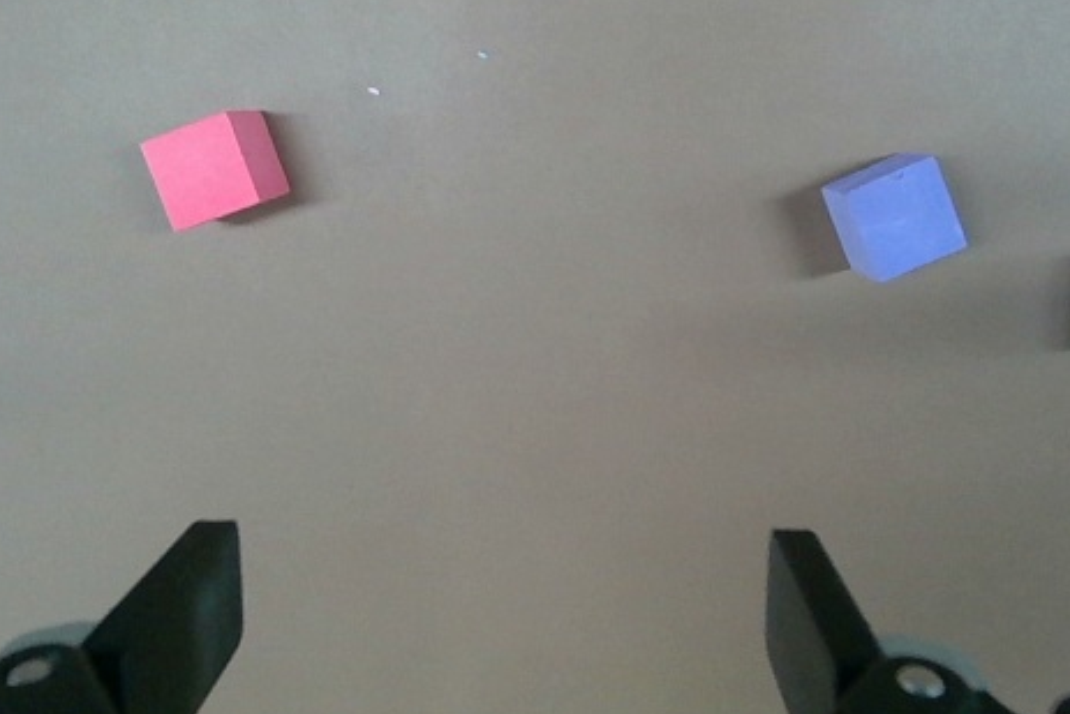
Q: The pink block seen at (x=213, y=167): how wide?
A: It measures about 3.0 in.
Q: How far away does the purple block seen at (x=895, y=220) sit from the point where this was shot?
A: Roughly 21.4 in.
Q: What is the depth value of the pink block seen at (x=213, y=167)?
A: Roughly 22.0 in from the viewpoint.
